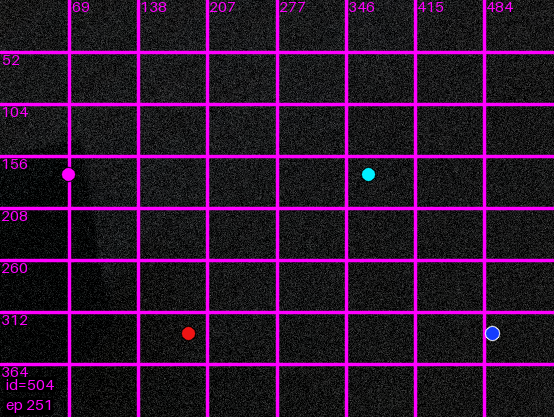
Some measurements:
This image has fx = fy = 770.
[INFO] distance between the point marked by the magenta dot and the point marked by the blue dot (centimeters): 5.3
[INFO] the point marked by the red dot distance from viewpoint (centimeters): 10.1
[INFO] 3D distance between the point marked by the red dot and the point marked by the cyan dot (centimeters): 3.1
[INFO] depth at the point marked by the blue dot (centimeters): 9.4
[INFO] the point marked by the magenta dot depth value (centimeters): 8.4
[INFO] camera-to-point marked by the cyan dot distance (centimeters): 10.4
